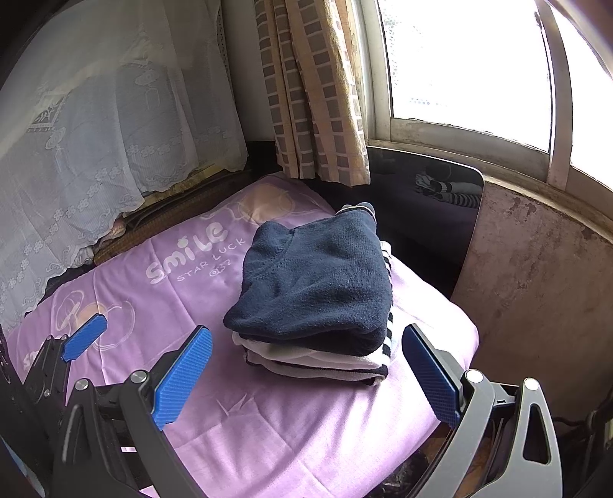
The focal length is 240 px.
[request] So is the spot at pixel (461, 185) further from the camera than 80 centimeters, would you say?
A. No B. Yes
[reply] A
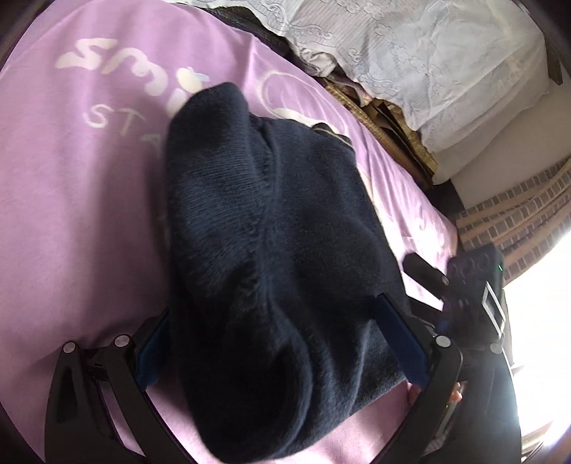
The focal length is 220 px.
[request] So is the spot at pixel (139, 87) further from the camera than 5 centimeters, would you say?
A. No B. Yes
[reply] B
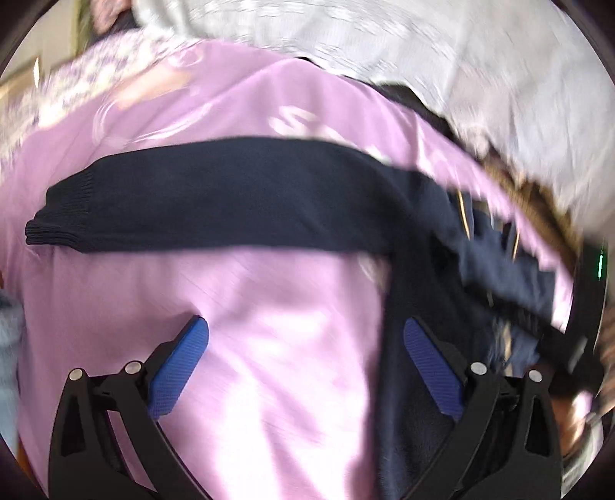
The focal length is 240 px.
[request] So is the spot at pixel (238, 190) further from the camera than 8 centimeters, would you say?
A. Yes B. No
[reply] A
